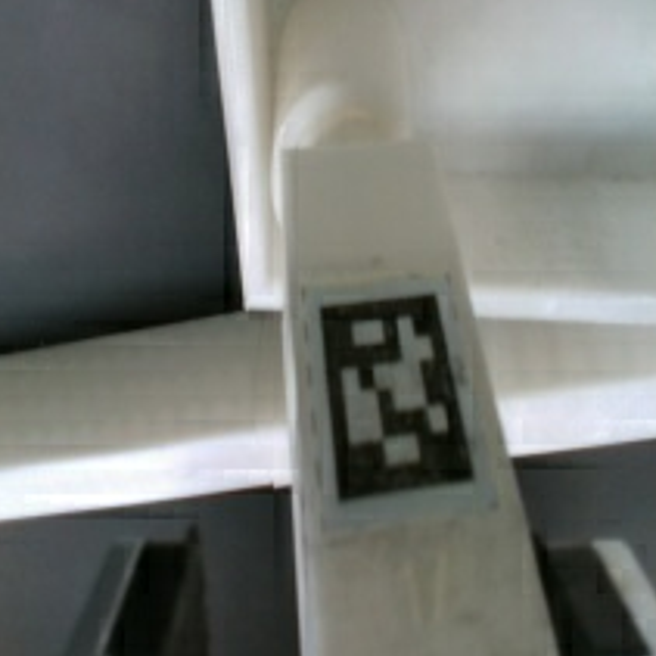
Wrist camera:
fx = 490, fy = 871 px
(1) Depth reading at pixel (514, 188)? Roughly is fine.
Solution: About 138 mm.
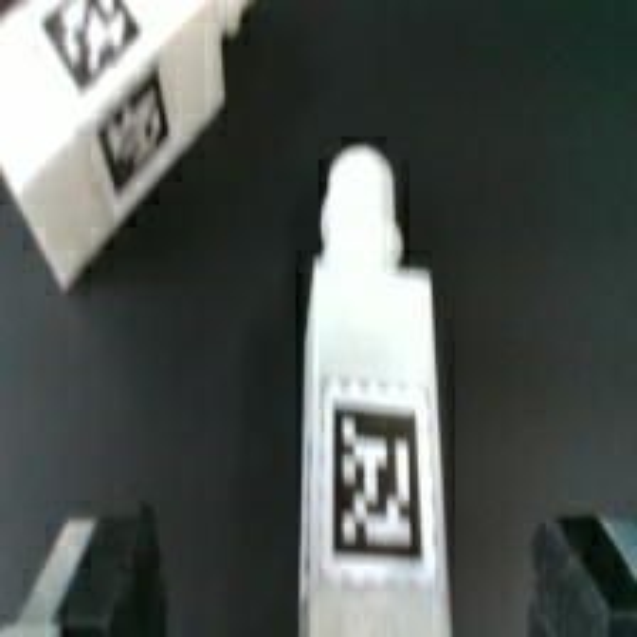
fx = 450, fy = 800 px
(2) Depth reading at pixel (493, 359)? Roughly is fine.
Solution: About 147 mm.
